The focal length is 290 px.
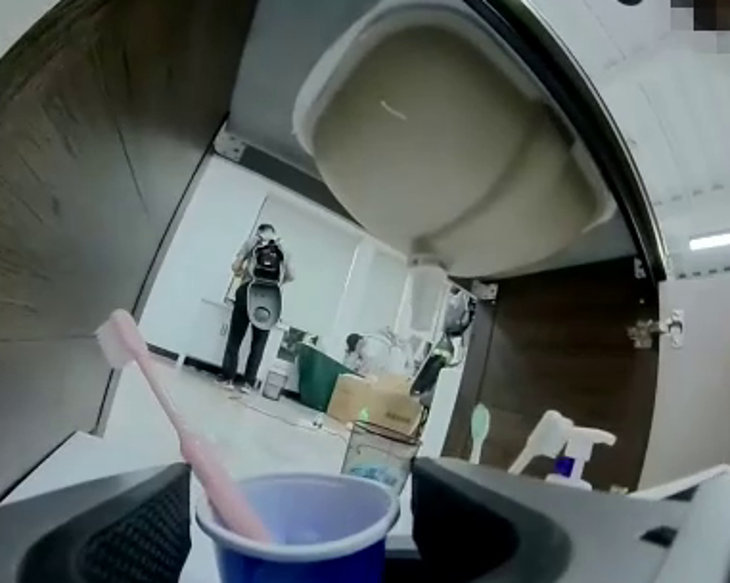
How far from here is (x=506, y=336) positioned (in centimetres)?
70.6

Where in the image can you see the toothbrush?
(177,422)

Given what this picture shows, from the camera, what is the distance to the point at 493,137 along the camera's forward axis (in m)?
0.317

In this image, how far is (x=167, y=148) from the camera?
9.23 inches

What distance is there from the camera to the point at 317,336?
406.5cm

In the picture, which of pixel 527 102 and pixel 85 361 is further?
pixel 527 102

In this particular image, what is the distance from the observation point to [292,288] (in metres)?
3.931

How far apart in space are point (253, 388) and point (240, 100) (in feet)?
9.312

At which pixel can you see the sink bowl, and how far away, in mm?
(466, 144), 324 mm

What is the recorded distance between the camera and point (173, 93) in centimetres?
18.6

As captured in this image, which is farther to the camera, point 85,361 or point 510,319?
point 510,319

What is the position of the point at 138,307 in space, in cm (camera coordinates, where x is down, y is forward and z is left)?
(1.7, 34.1, 32.5)

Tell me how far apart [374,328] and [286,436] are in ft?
10.017

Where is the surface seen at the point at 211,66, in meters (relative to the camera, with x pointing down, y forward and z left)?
(-0.245, 0.242, 0.146)

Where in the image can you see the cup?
(290,574)

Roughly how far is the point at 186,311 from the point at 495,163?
345.3 centimetres

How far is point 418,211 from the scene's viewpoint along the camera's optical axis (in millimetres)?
401

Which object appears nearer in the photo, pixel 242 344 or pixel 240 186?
pixel 242 344

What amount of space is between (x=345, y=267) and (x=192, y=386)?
3.000 m

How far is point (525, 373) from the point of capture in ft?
2.045
